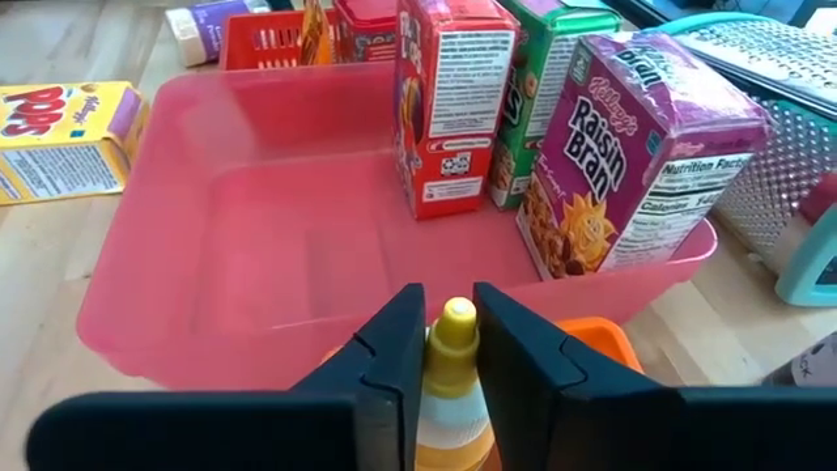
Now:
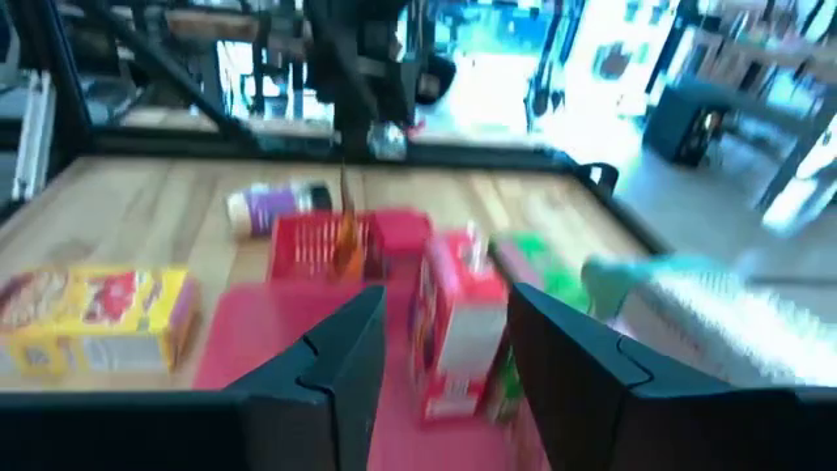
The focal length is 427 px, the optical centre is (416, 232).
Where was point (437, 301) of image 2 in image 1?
[421, 39]
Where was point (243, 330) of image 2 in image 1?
[201, 135]
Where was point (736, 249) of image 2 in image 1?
hidden
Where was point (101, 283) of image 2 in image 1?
[20, 99]
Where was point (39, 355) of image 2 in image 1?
out of view
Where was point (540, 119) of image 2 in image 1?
out of view
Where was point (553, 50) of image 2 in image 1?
out of view
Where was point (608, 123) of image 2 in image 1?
out of view
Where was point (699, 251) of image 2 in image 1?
hidden
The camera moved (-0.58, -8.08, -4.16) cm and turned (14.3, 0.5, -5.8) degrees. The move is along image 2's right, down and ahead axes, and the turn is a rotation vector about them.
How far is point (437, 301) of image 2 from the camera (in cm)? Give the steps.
In image 1: (421, 39)
Lens distortion: small
Corrected for the turn = (421, 39) rotated by (-14.3, -0.5, 5.8) degrees = (430, 158)
Shift in y = 158 - 301 = -143 px
Pixels from centre = 158 - 232 = -74 px
Depth = (focal length * move down - pixels from centre * move ahead) / shift = (427 * (-8.08) - (-74) * (-4.16)) / (-143) = (-3450.16 - 307.84) / (-143) = -3758 / (-143) = 26.3 cm
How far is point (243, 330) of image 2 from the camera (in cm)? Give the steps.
In image 1: (201, 135)
Lens distortion: small
Corrected for the turn = (201, 135) rotated by (-14.3, -0.5, 5.8) degrees = (208, 222)
Shift in y = 222 - 330 = -108 px
Pixels from centre = 222 - 232 = -10 px
Depth = (focal length * move down - pixels from centre * move ahead) / shift = (427 * (-8.08) - (-10) * (-4.16)) / (-108) = (-3450.16 - 41.6) / (-108) = -3491.76 / (-108) = 32.3 cm
